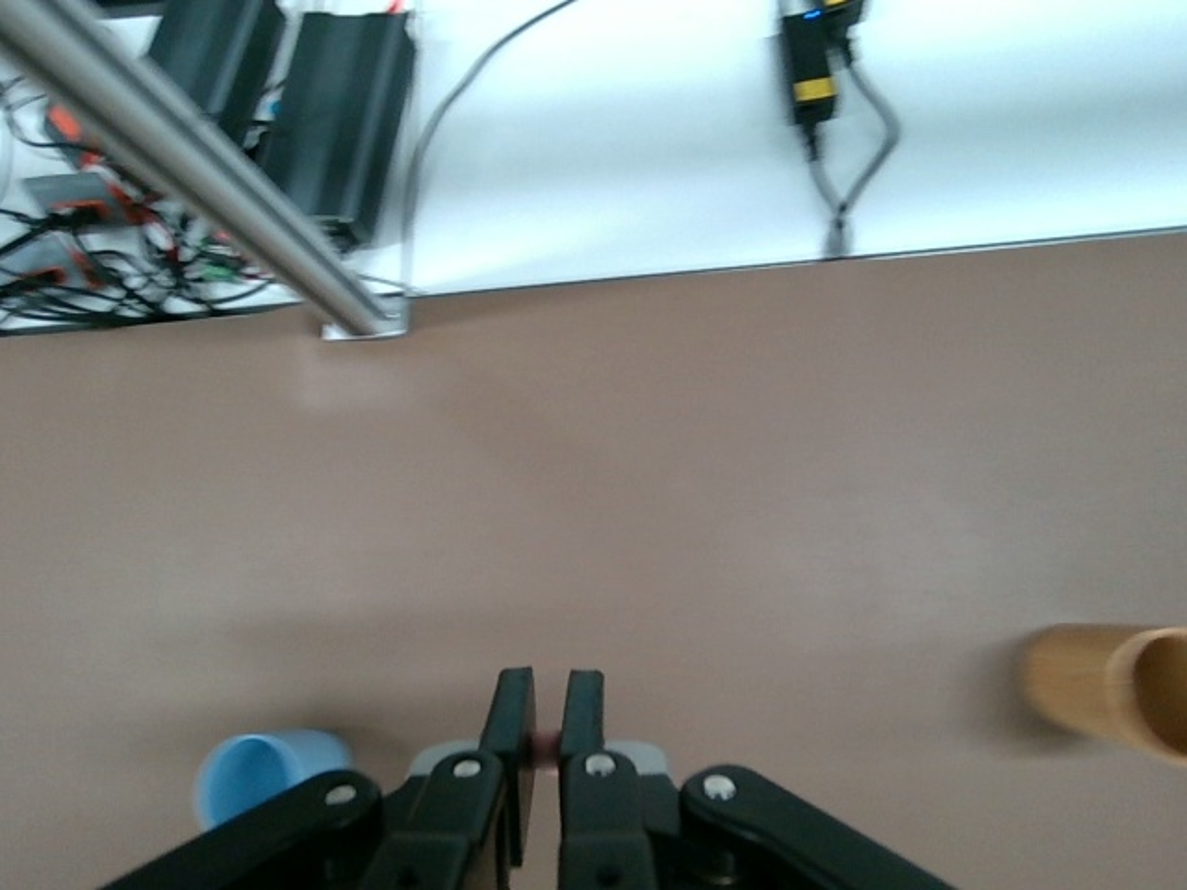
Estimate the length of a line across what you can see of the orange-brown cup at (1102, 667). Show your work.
Physical span ≈ 7.4 cm
Edge pixels: (1100, 737), (1104, 626)
Apparent span = sqrt((1104 - 1100)^2 + (737 - 626)^2) = 111 px
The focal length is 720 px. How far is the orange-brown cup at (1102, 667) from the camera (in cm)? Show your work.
Distance from the camera = focal length * physical span / apparent span = 720 * 7.4 / 111 = 48.0 cm
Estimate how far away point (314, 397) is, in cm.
70.7
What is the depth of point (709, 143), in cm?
70.5
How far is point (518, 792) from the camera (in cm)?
12.7
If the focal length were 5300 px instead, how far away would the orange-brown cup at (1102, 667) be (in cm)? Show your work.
Distance from the camera = focal length * physical span / apparent span = 5300 * 7.4 / 111 = 353.3 cm
